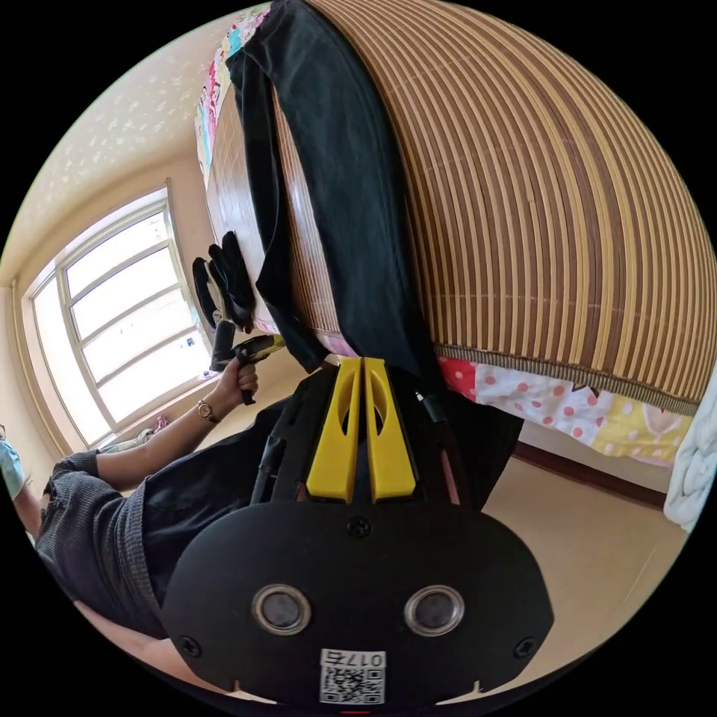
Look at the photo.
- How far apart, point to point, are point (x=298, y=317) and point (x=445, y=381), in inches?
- 12.4 inches
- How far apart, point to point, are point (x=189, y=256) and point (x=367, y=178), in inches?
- 78.7 inches
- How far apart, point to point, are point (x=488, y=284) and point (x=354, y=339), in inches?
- 6.9 inches
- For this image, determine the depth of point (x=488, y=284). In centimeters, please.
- 13.1 centimeters
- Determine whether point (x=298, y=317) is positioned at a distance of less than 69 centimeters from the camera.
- yep
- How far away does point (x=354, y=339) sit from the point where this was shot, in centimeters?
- 27.2 centimeters
